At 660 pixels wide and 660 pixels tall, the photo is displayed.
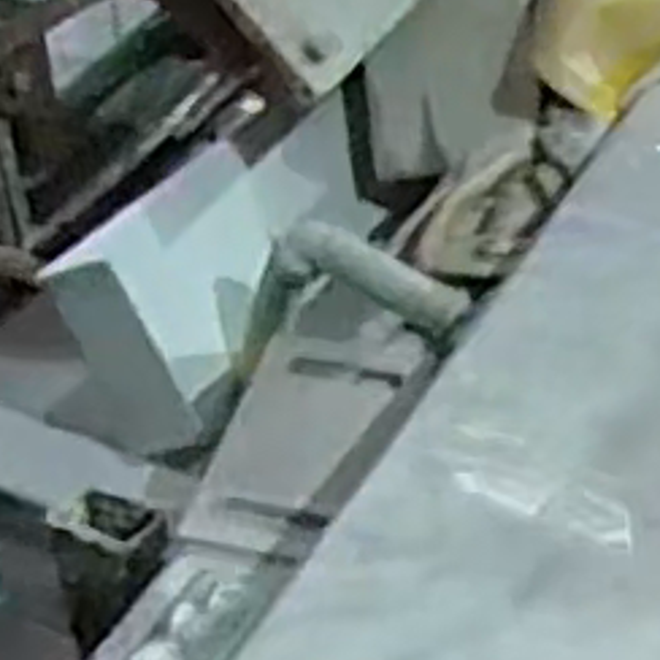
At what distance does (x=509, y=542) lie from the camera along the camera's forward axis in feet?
2.25

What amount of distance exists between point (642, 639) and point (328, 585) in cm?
14.0

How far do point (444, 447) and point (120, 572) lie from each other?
0.23 m

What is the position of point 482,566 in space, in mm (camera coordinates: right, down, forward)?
(69, 107, 676)

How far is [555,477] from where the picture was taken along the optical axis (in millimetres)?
712

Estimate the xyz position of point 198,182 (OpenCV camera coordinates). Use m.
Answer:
(-0.082, -0.093, 0.985)

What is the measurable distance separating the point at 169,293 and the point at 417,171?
0.18 meters

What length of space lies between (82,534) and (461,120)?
36.4 cm

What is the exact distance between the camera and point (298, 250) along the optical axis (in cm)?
87.2

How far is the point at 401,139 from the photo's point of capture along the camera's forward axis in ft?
3.30

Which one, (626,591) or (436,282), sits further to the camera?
(436,282)

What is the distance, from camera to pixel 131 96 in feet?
6.41

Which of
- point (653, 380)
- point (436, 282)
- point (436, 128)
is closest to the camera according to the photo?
point (653, 380)

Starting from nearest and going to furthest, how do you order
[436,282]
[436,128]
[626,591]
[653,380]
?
[626,591] < [653,380] < [436,282] < [436,128]

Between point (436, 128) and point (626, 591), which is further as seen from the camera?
point (436, 128)

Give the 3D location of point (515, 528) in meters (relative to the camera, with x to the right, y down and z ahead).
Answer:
(0.085, 0.092, 0.691)

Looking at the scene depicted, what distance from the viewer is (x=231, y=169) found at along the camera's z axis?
991 mm

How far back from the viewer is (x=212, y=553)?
2.467 feet

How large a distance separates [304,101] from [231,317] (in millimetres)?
158

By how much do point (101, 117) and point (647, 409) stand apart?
4.305 feet

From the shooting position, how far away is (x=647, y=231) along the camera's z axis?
0.83 metres

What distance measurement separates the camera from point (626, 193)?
2.794ft

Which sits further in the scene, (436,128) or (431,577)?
(436,128)
